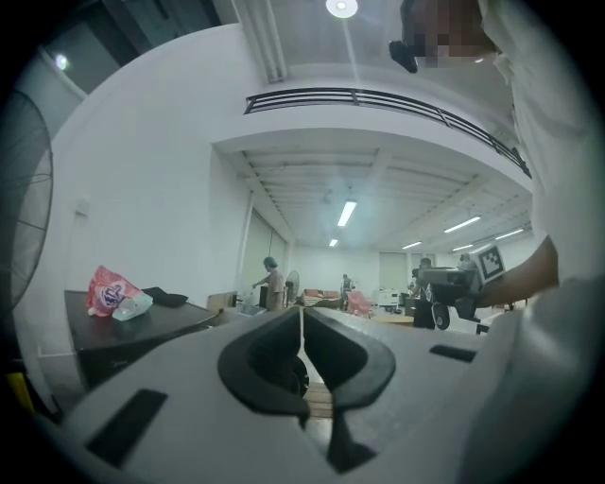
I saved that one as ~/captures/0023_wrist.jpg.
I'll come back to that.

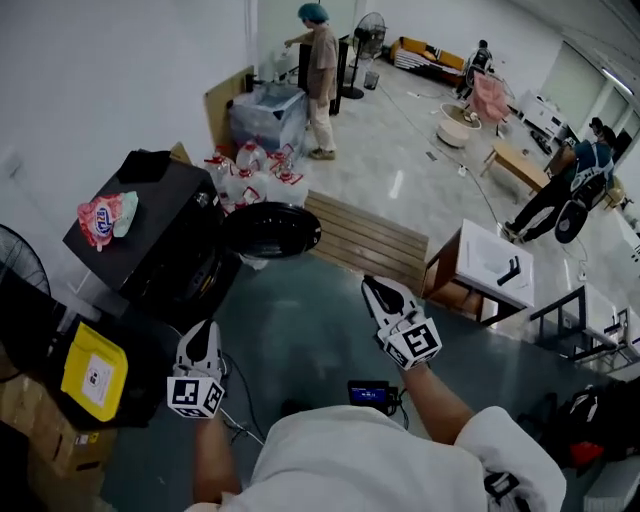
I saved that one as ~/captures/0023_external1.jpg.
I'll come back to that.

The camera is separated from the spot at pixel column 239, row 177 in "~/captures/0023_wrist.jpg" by 201 centimeters.
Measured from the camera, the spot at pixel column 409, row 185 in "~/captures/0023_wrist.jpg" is 211 centimeters away.
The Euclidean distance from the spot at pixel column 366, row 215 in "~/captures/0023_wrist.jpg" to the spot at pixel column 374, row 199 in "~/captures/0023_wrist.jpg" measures 78 centimeters.
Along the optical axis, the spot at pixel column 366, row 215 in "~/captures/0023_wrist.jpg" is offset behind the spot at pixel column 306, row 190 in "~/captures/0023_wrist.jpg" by 76 centimeters.
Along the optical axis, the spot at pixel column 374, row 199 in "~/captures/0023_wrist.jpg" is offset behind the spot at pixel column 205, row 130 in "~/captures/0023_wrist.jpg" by 161 centimeters.
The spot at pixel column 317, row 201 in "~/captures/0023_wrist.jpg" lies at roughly 316 centimeters from the camera.
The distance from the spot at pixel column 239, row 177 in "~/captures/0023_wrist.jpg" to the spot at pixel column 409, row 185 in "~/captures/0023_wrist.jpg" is 291 centimeters.
